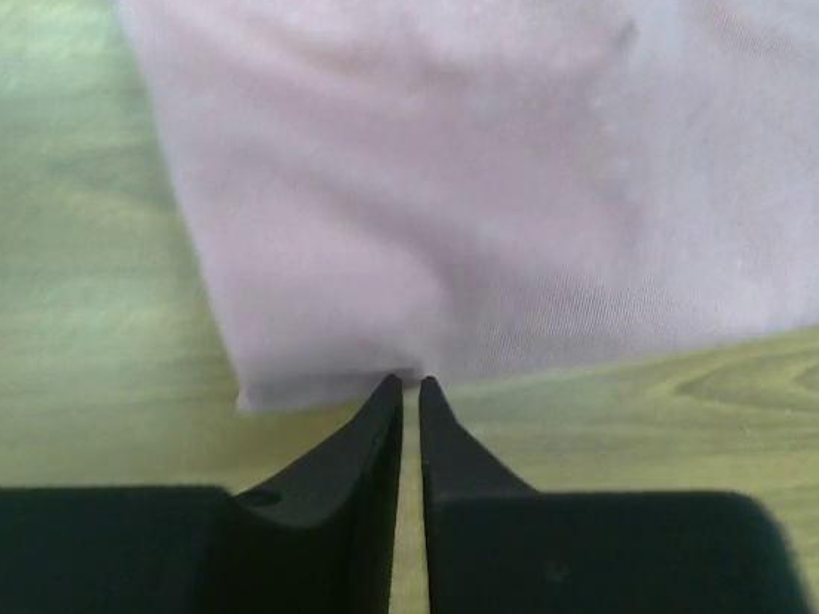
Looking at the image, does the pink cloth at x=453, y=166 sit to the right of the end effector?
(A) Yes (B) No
A
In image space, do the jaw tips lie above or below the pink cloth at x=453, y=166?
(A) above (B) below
B
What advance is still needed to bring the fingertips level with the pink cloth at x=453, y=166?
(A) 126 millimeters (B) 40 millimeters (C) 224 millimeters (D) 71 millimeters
B
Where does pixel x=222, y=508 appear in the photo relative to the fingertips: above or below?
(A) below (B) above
A
